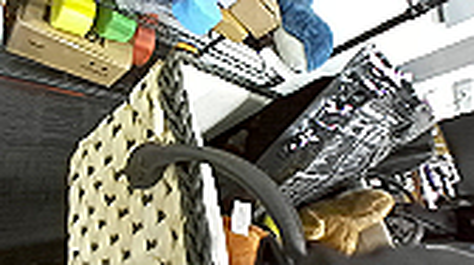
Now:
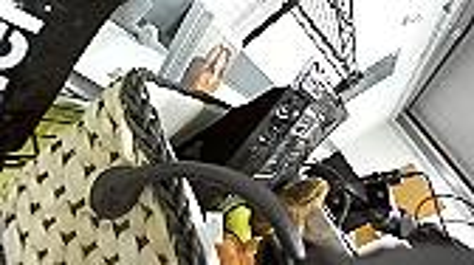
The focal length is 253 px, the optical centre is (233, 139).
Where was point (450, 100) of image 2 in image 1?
out of view
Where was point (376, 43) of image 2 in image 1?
out of view
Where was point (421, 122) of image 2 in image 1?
out of view
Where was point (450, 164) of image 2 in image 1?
out of view
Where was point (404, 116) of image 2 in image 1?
out of view
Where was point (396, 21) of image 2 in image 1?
out of view
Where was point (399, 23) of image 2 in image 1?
out of view
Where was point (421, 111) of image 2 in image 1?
out of view
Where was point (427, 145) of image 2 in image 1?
out of view
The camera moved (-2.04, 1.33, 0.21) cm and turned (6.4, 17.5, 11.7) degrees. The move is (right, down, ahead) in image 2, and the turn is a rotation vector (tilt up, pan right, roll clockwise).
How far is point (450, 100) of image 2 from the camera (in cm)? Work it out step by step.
In image 1: out of view, so can't triangulate
Depth by eye ~ 275.8 cm
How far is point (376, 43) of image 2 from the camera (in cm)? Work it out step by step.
In image 1: out of view, so can't triangulate
Depth by eye ~ 140.9 cm
